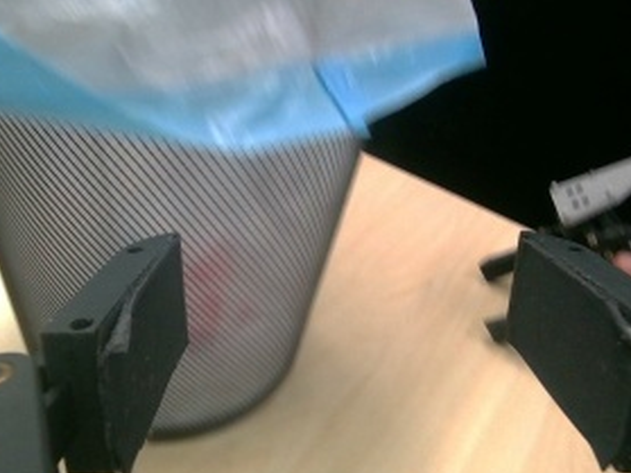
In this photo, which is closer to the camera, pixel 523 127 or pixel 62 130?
pixel 62 130

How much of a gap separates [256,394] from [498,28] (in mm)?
1177

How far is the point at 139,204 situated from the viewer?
192 millimetres

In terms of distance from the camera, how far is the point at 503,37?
47.07 inches

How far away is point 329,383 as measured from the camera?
0.348 metres

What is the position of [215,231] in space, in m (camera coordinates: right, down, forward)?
(-0.043, -0.002, 0.210)

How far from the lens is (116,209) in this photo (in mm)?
193

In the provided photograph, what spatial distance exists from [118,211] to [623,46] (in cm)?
119.5

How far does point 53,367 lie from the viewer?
65 millimetres

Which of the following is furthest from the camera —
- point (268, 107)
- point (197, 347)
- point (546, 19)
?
point (546, 19)

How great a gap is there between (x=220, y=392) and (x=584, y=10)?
1166 mm

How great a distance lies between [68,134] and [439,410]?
29.6cm

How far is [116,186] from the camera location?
0.187 meters

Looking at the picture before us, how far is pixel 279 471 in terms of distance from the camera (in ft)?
0.944

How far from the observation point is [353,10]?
0.156m

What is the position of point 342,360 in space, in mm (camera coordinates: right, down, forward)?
(20, 93, 368)

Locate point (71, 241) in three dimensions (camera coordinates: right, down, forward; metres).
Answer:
(-0.105, 0.002, 0.205)

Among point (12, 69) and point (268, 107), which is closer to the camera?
point (12, 69)

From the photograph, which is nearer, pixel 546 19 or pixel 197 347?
pixel 197 347

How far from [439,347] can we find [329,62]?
0.296 meters

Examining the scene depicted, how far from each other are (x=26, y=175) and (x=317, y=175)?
122 mm

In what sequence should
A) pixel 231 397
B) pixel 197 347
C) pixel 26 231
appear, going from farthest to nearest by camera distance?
pixel 231 397 > pixel 197 347 > pixel 26 231

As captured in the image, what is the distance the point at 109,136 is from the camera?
175 millimetres
